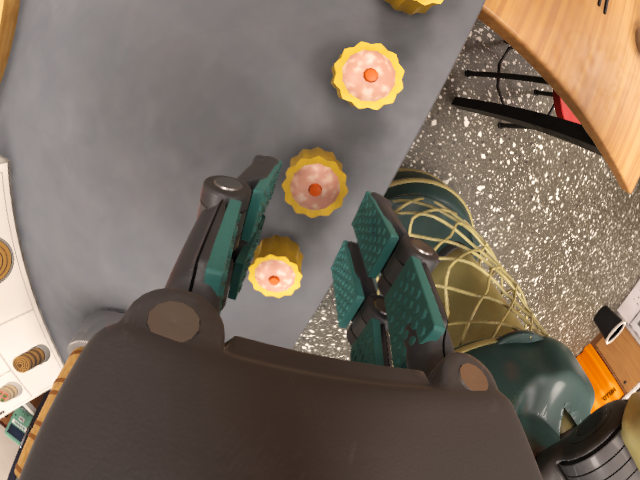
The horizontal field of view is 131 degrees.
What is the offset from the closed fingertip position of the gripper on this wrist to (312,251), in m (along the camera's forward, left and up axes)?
(0.071, 0.000, -0.010)

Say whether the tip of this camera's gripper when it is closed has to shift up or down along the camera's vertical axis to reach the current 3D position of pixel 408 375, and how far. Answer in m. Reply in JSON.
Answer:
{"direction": "down", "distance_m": 0.028}

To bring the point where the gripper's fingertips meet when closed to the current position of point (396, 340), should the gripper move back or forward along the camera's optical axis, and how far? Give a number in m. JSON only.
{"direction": "back", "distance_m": 0.053}

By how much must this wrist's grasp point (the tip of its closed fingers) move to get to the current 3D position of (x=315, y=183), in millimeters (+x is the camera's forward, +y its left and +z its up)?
(14, -3, 27)

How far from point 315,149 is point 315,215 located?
0.126 feet

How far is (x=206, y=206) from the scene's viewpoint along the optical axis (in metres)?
0.079

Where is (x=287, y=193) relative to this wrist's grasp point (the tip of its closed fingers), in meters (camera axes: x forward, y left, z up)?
(0.019, 0.012, 0.023)

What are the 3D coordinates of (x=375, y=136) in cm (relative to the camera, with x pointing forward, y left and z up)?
(16.0, -3.4, 6.3)

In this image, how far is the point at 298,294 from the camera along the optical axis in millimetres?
221

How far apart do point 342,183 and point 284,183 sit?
31mm

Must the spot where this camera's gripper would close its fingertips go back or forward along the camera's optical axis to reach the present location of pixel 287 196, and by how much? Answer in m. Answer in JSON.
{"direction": "forward", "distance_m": 0.020}

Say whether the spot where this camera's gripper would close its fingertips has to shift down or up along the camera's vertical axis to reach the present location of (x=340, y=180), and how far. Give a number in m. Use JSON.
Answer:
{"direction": "up", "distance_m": 0.030}

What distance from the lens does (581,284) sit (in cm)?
139.4

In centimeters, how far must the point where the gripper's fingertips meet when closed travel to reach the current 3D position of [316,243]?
6.8

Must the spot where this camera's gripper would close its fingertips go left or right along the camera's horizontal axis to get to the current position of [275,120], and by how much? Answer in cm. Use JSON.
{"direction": "left", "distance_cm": 2.1}

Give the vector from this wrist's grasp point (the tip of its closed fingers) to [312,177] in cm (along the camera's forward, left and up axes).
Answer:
(1.2, -0.2, 3.0)

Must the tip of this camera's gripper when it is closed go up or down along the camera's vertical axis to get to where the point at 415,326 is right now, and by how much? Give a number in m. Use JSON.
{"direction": "down", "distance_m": 0.024}

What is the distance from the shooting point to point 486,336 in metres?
0.610

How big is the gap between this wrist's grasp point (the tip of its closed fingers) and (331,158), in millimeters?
49

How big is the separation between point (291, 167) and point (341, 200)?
32 mm
